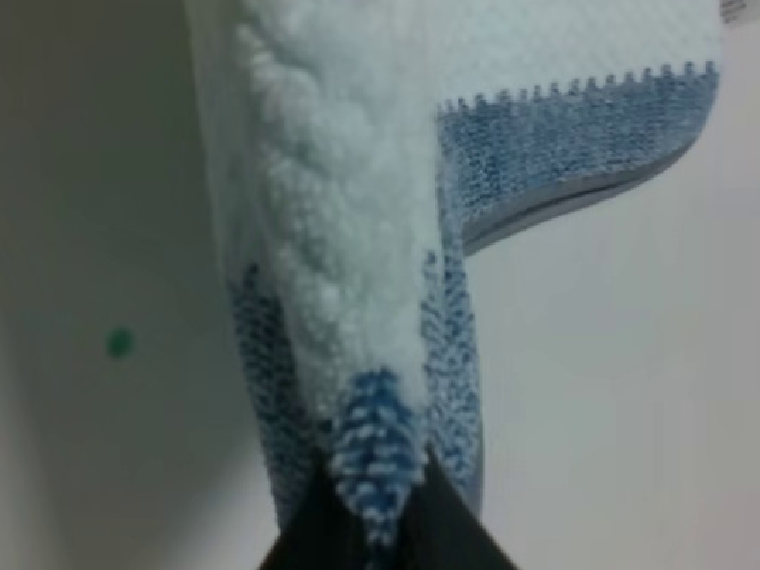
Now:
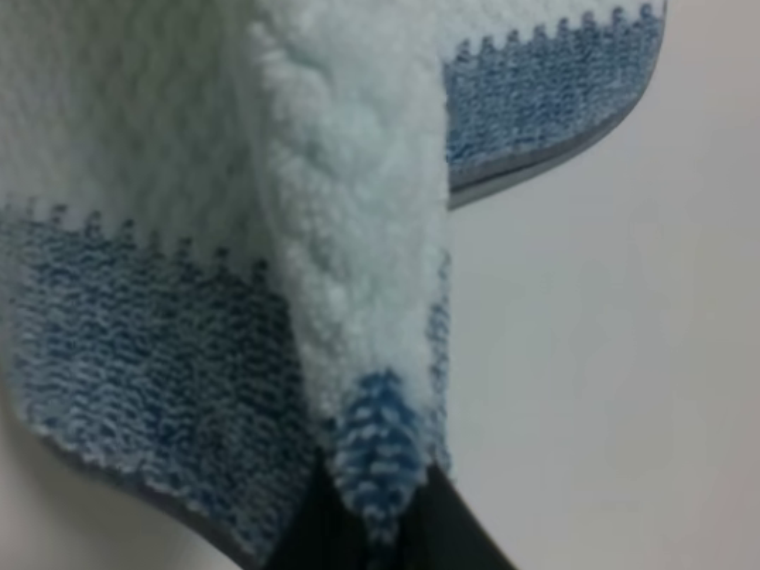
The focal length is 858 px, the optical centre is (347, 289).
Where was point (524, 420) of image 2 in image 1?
[580, 420]
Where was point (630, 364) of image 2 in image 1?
[668, 373]
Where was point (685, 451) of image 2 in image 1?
[712, 456]
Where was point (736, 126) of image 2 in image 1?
[755, 166]
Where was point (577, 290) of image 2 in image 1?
[625, 304]
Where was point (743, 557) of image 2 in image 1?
[759, 559]
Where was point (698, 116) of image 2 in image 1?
[725, 156]
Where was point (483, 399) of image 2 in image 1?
[547, 399]
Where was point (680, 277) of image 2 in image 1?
[709, 297]
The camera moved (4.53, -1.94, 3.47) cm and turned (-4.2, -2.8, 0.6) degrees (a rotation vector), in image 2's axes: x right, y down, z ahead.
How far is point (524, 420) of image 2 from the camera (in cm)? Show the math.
In image 1: (580, 420)
Lens distortion: small
Corrected for the turn = (580, 420) rotated by (4.2, 2.8, -0.6) degrees = (625, 355)
Parallax in x = 625 - 524 = 101 px
Pixels from centre = 625 - 347 = 278 px
Depth = (focal length * move right - pixels from centre * move ahead) / parallax = (858 * 4.53 - 278 * 3.47) / 101 = (3886.74 - 964.66) / 101 = 2922.08 / 101 = 28.9 cm
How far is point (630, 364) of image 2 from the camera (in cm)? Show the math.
In image 1: (668, 373)
Lens distortion: small
Corrected for the turn = (668, 373) rotated by (4.2, 2.8, -0.6) degrees = (716, 307)
Parallax in x = 716 - 630 = 86 px
Pixels from centre = 716 - 347 = 369 px
Depth = (focal length * move right - pixels from centre * move ahead) / parallax = (858 * 4.53 - 369 * 3.47) / 86 = (3886.74 - 1280.43) / 86 = 2606.31 / 86 = 30.3 cm
